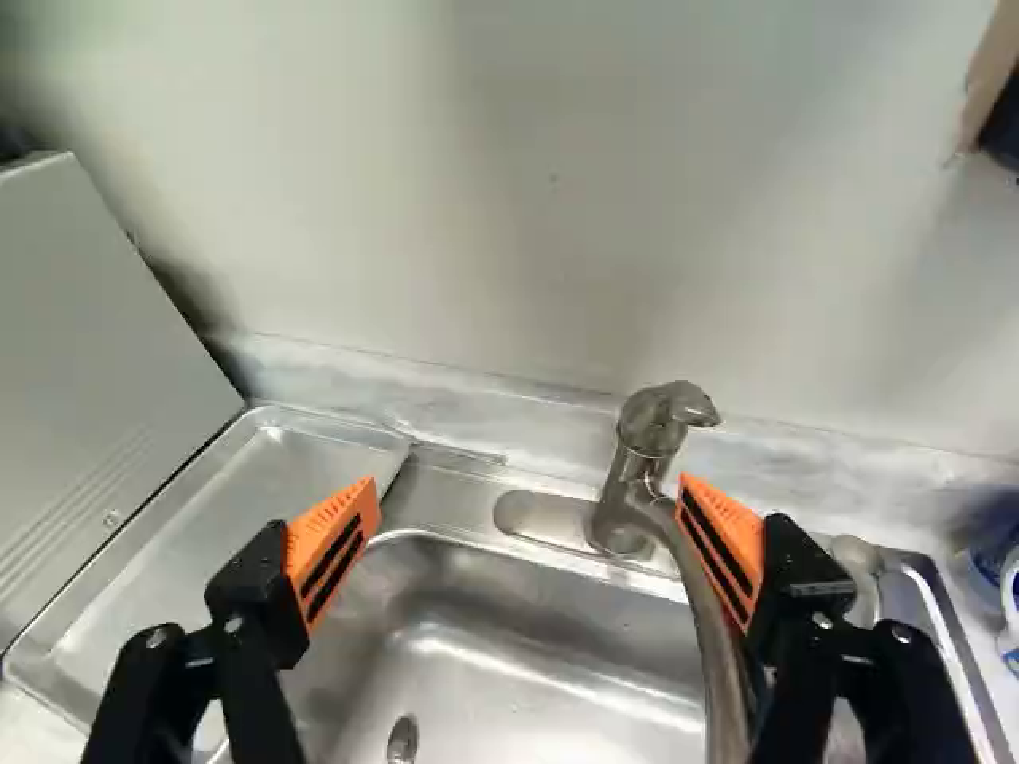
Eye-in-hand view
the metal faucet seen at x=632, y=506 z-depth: 28.6 cm
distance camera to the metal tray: 46.6 cm
